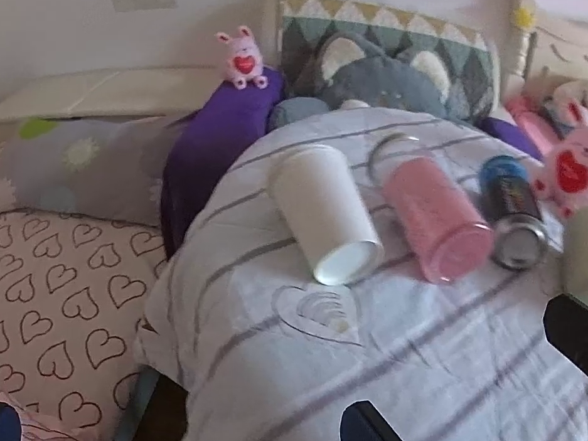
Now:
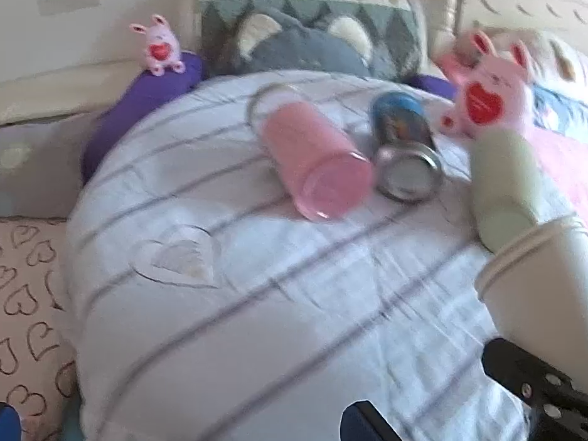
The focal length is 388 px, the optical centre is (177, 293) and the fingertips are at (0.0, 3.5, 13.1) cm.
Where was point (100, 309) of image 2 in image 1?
[244, 354]
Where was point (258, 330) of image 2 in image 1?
[402, 393]
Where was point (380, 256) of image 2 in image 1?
[495, 325]
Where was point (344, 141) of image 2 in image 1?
[469, 206]
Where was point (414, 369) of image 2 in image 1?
[519, 436]
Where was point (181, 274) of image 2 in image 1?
[327, 327]
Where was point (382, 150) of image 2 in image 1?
[501, 220]
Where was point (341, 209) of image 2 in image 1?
[461, 273]
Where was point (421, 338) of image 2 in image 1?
[524, 407]
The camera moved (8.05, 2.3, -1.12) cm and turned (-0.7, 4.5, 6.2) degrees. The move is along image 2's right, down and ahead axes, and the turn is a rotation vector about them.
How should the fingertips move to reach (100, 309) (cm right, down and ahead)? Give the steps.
Same point in image 1: (244, 354)
Lens distortion: small
Corrected for the turn = (244, 354) rotated by (0.7, -4.5, -6.2) degrees = (219, 343)
Parallax in x = 219 - 100 = 119 px
Pixels from centre = 219 - 177 = 42 px
Depth = (focal length * move right - pixels from centre * move ahead) / parallax = (388 * 8.05 - 42 * (-1.12)) / 119 = (3123.4 - (-47.04)) / 119 = 3170.44 / 119 = 26.6 cm
Right of the camera = (x - centre x) * depth / focal length = (100 - 177) * 26.6 / 388 = -5.3 cm
Down from the camera = (y - centre y) * depth / focal length = (309 - 293) * 26.6 / 388 = 1.1 cm
From the fingertips = (right, down, depth) - fingertips = (-5.3, 1.1, 26.6) - (0.0, 3.5, 13.1) = (-5.3, -2.4, 13.5) cm
If I closed now, would that point be between the fingertips? no
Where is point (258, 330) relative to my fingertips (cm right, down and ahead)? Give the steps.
Same point in image 1: (402, 393)
Lens distortion: too large to triangulate
Depth by eye ~ 23.2 cm
Right of the camera = (x - centre x) * depth / focal length = (258 - 177) * 23.2 / 388 = 4.8 cm
Down from the camera = (y - centre y) * depth / focal length = (330 - 293) * 23.2 / 388 = 2.2 cm
From the fingertips = (right, down, depth) - fingertips = (4.8, 2.2, 23.2) - (0.0, 3.5, 13.1) = (4.8, -1.3, 10.1) cm
If I closed now, would that point be between the fingertips? no
